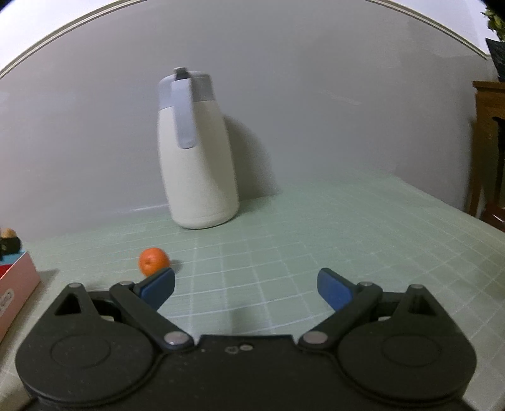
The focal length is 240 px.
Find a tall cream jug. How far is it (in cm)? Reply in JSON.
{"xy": [197, 158], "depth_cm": 33.7}
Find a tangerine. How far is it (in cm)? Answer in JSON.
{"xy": [153, 261], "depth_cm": 25.2}
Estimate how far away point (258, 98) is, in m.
0.435
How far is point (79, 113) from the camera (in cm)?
39.4
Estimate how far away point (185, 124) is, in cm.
28.1
